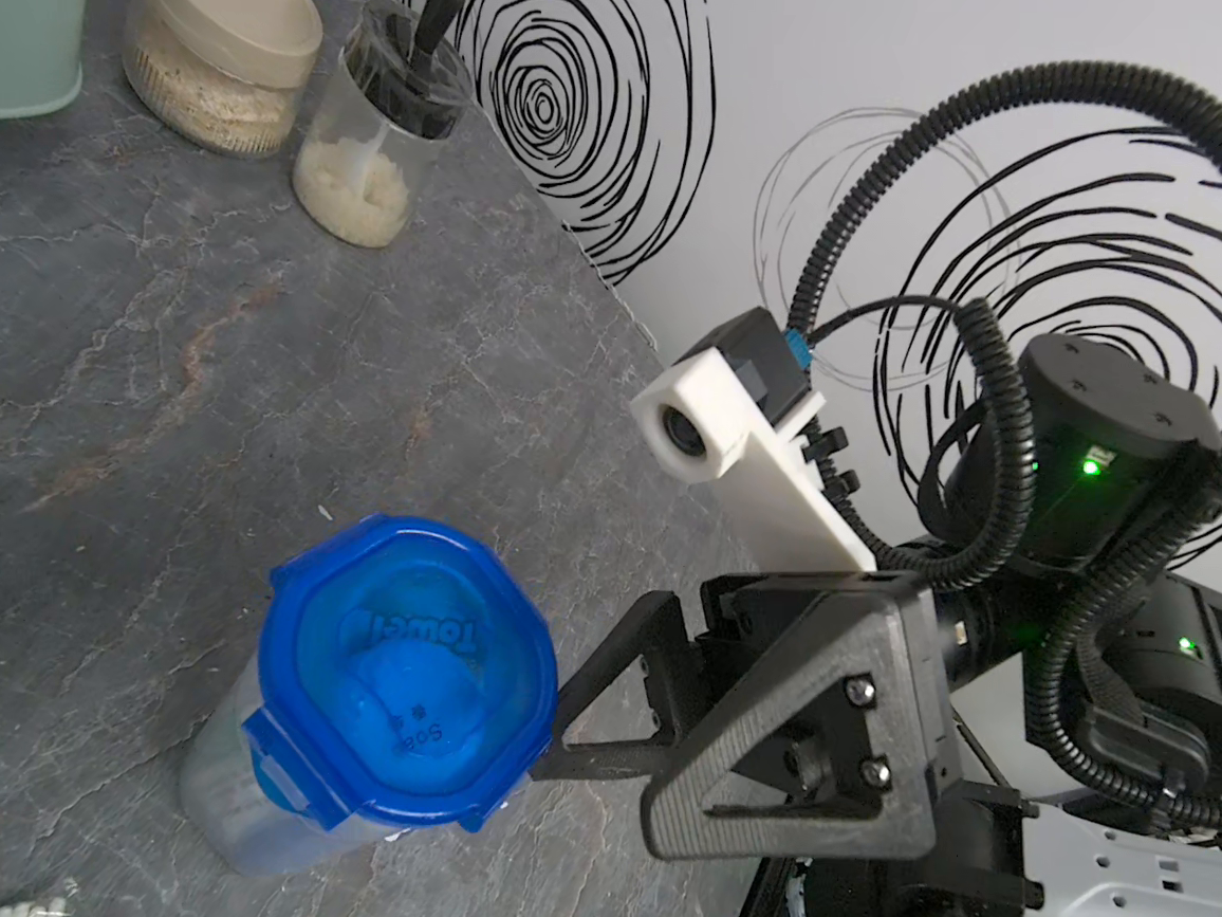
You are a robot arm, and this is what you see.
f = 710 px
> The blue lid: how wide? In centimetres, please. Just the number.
8.3
